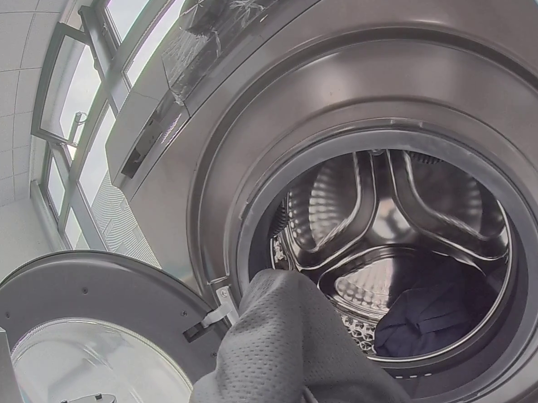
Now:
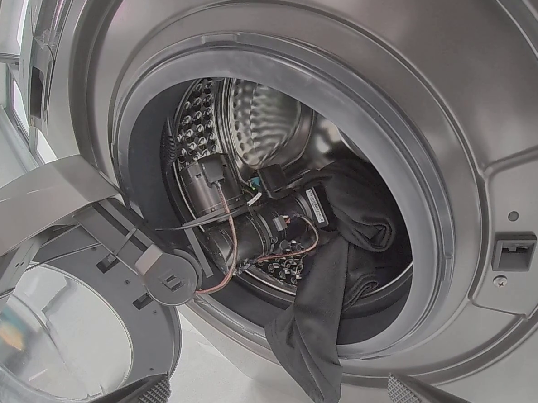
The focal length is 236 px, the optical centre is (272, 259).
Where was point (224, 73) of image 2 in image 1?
[404, 147]
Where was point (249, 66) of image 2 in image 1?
[427, 143]
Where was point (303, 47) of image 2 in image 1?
[462, 135]
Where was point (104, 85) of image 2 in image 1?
[250, 148]
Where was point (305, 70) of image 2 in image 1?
[464, 149]
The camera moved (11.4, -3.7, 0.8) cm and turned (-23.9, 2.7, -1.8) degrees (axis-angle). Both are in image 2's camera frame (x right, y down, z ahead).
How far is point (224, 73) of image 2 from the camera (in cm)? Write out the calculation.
Match in image 1: (404, 147)
Lens distortion: too large to triangulate
Depth ≈ 9.5 cm
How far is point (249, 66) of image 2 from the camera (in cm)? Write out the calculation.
Match in image 1: (427, 143)
Lens distortion: too large to triangulate
Depth ≈ 8.8 cm
